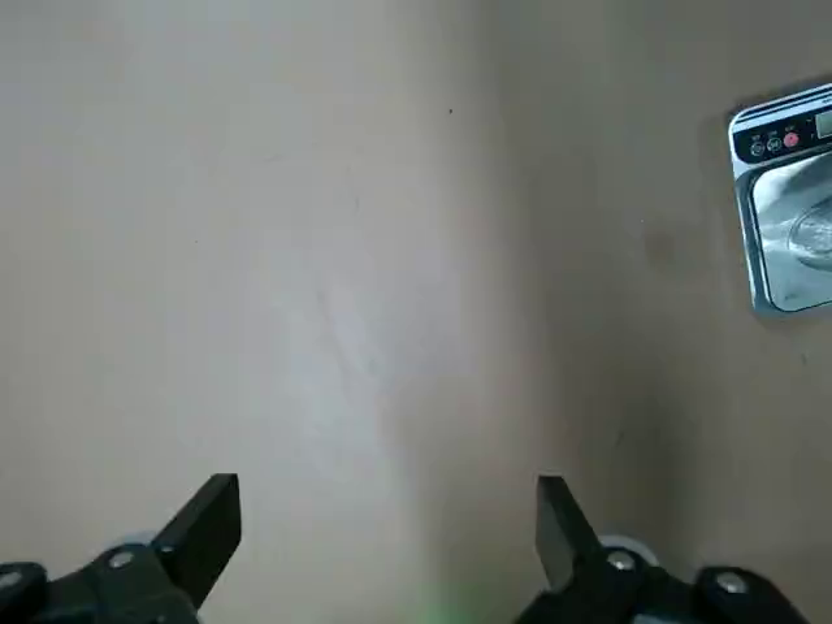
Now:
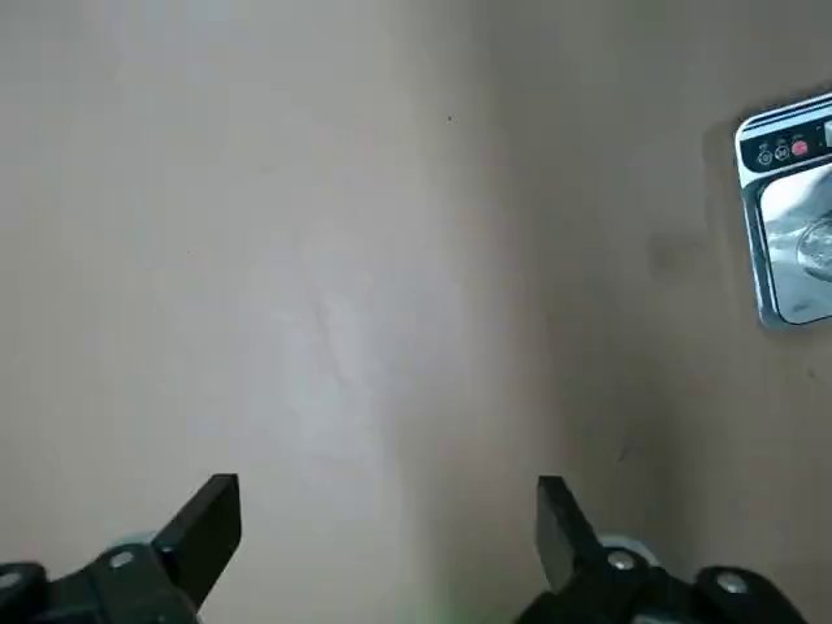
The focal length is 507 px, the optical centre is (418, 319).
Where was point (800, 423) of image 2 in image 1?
[794, 410]
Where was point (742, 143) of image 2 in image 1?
[736, 135]
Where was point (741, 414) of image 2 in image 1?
[737, 401]
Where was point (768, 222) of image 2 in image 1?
[761, 213]
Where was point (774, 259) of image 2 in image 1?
[766, 249]
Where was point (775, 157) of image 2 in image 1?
[767, 149]
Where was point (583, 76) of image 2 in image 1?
[579, 71]
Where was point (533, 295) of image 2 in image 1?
[532, 286]
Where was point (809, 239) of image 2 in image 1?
[800, 229]
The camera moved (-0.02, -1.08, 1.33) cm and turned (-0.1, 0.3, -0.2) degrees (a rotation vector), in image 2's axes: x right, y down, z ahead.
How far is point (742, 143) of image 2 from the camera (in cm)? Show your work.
In image 1: (736, 135)
Lens distortion: small
Corrected for the turn = (736, 135) rotated by (0.1, -0.3, 0.2) degrees = (733, 136)
Shift in x = 733 - 742 = -9 px, too small to triangulate
Depth ~ 45.2 cm
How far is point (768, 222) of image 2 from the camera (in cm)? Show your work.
In image 1: (761, 213)
Lens distortion: small
Corrected for the turn = (761, 213) rotated by (0.1, -0.3, 0.2) degrees = (758, 214)
Shift in x = 758 - 768 = -10 px
Pixels from centre = 758 - 418 = 340 px
Depth = (focal length * move right - pixels from centre * move ahead) / shift = (507 * (-0.02) - 340 * 1.33) / (-10) = (-10.14 - 452.2) / (-10) = -462.34 / (-10) = 46.2 cm
